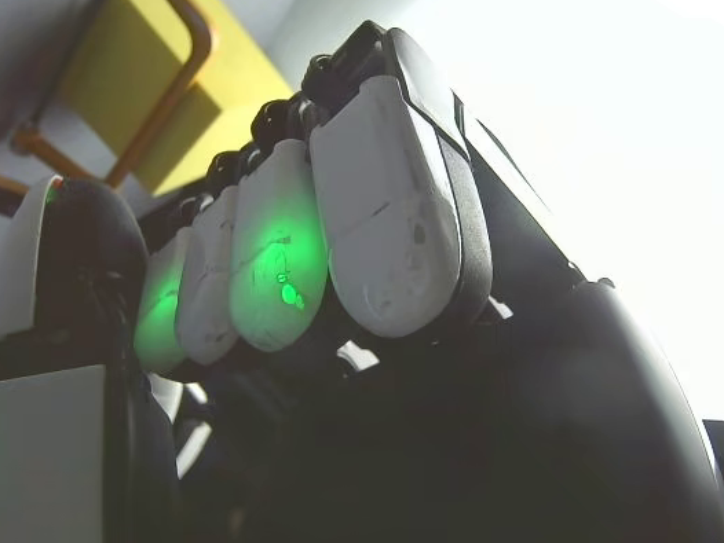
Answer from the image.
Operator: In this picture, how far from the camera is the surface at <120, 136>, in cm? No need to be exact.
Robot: The camera is 38 cm from the surface at <120, 136>.
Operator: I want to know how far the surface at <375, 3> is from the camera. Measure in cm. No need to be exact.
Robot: The surface at <375, 3> sits about 57 cm away.
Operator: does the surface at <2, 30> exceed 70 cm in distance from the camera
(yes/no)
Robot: No.
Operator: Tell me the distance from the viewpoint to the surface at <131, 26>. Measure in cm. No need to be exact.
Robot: Maybe 33 cm.
